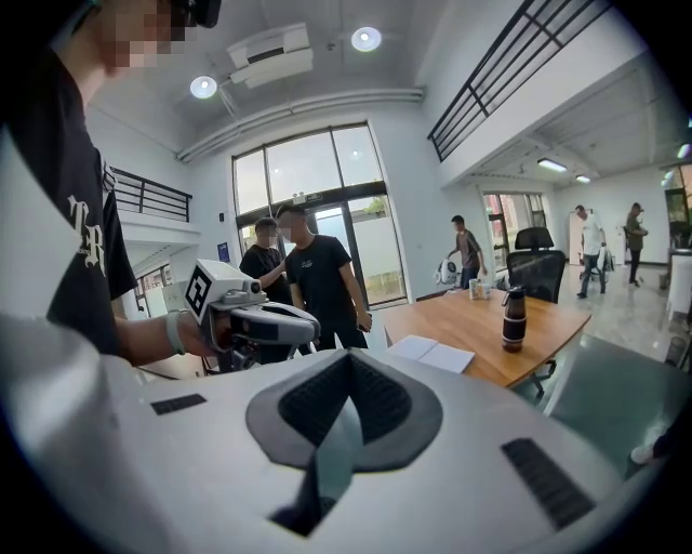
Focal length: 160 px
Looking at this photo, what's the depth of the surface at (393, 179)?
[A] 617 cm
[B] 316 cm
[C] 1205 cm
B
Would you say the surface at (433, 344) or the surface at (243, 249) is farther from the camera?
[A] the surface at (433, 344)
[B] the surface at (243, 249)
B
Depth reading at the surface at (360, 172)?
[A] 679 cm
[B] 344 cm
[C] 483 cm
B
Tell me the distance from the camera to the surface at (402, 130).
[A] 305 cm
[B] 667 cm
A
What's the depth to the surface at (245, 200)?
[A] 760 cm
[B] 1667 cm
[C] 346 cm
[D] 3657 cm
C
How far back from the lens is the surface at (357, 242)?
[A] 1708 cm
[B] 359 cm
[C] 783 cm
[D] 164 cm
B
